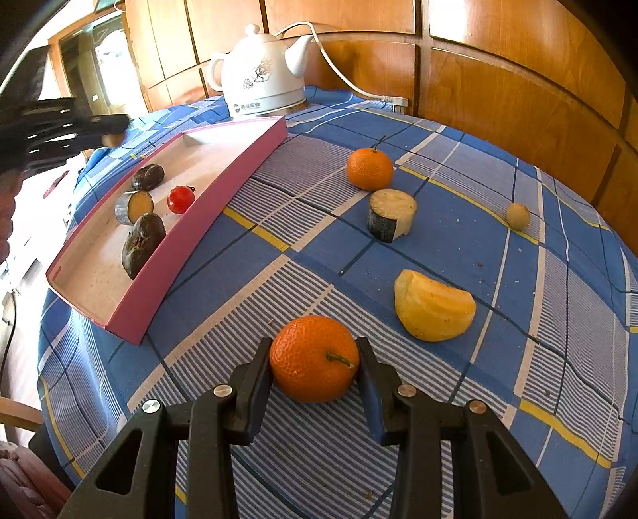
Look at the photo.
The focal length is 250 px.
In a horizontally flipped copy of this image, which side of the orange at (x=313, y=352) would the small round fruit at (x=517, y=215) be on, left or right?

left

Does moving the orange at (x=313, y=352) a short way to the left in the image take it farther from the yellow fruit wedge?

yes

Suppose the small round fruit at (x=517, y=215) gets nudged to the left in the picture; would it end up more centred?

yes

Pushing the pink-rimmed tray at (x=213, y=159) leftward: does that bring it nearer the image centre?

no

